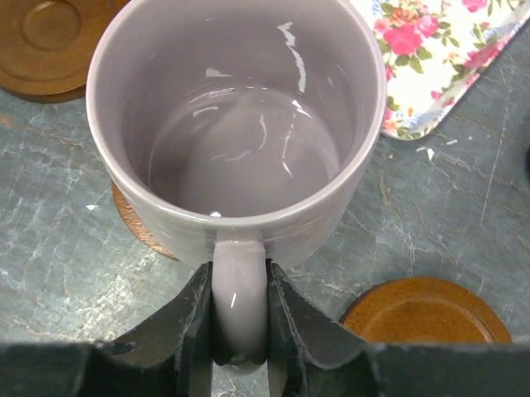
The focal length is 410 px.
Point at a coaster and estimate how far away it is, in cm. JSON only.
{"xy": [419, 309], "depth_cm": 23.6}
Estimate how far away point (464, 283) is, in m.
0.25
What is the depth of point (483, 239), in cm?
25.5
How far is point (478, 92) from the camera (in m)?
0.28
